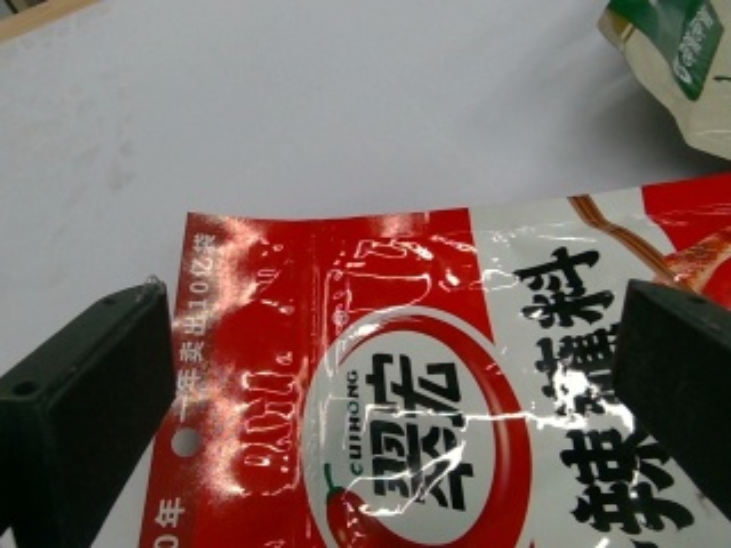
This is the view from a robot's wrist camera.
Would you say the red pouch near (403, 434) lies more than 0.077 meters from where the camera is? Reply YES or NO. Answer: YES
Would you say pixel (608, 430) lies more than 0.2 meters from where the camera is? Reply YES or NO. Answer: NO
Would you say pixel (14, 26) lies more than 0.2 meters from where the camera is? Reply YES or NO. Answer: YES
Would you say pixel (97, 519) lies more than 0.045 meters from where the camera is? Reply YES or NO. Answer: YES
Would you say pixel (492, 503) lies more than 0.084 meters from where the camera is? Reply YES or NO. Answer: YES
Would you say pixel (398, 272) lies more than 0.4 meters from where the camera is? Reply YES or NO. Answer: NO
